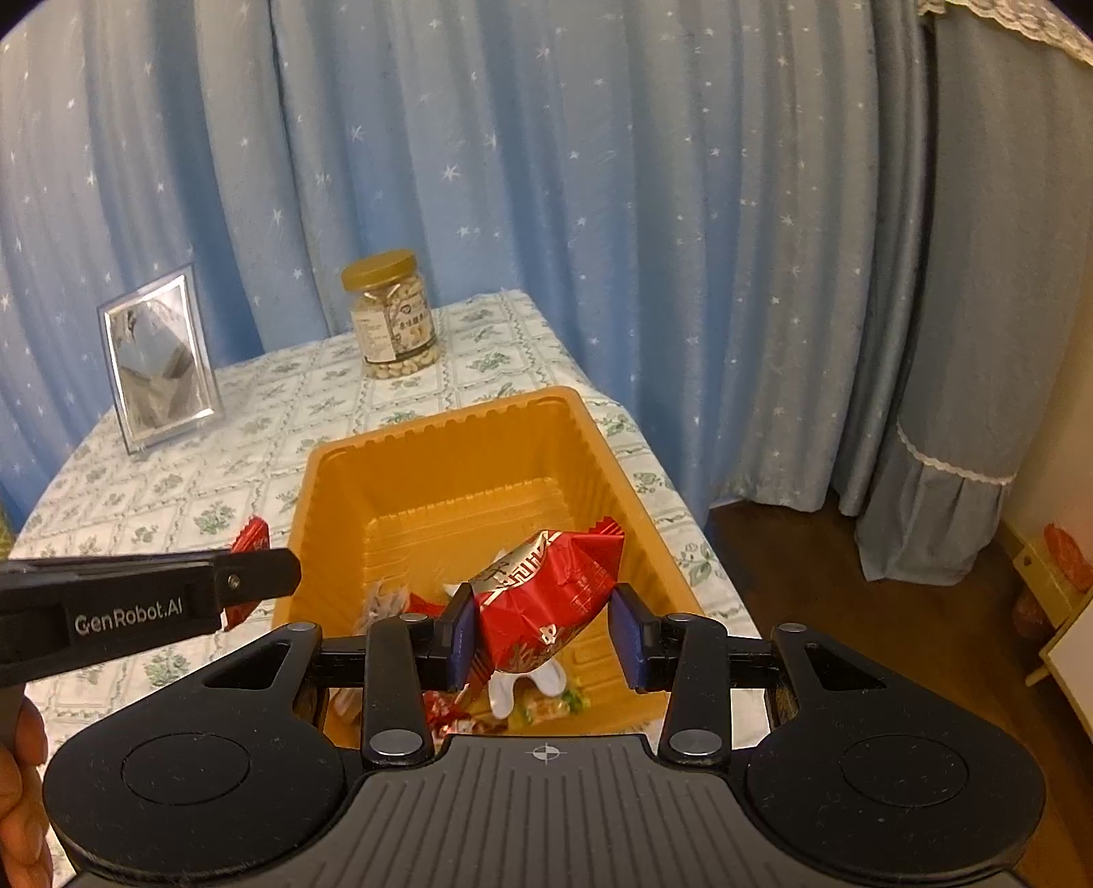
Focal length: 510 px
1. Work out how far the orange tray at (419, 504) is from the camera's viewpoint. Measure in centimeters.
39.8 cm.
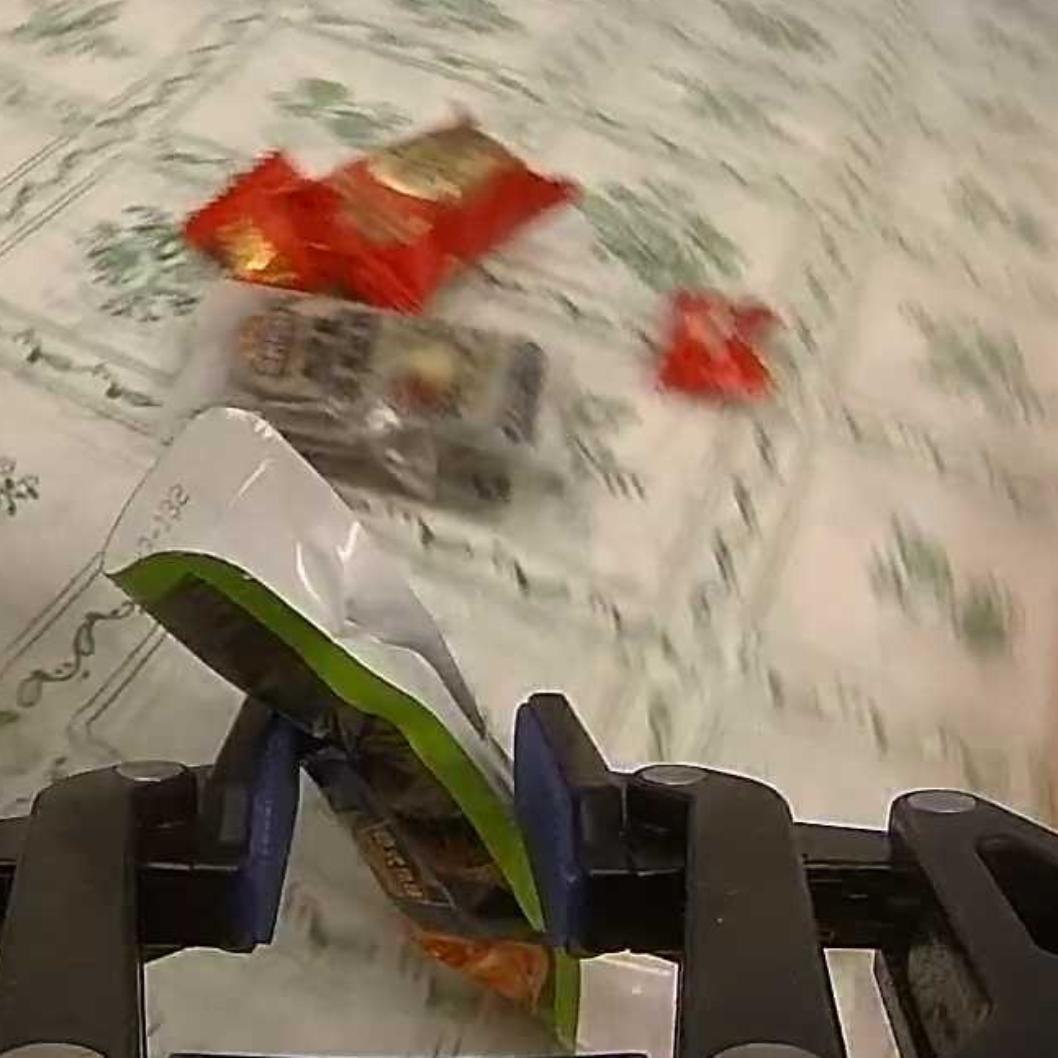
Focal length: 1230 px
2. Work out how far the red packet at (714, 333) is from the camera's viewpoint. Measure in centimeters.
28.3 cm.
